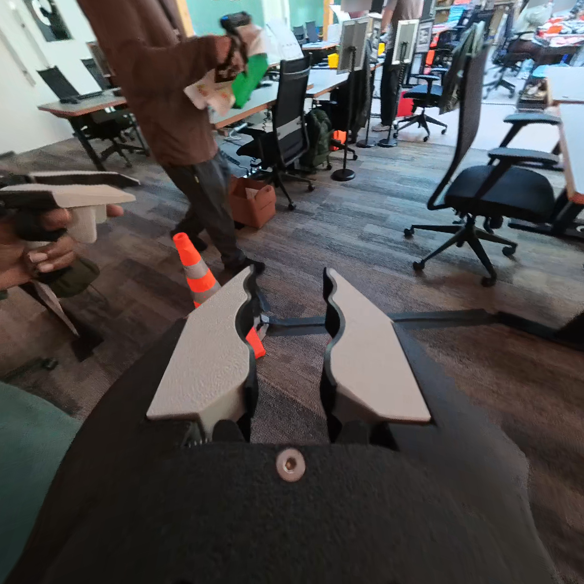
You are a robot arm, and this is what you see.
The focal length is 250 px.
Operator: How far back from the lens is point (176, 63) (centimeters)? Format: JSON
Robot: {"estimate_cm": 82.4}
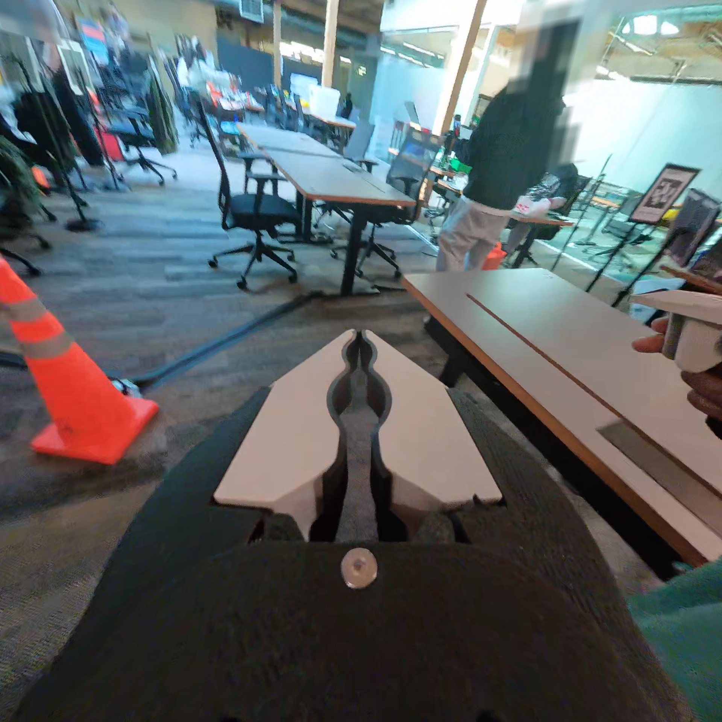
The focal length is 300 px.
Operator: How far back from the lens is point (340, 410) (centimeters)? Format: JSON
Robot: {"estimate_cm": 10.5}
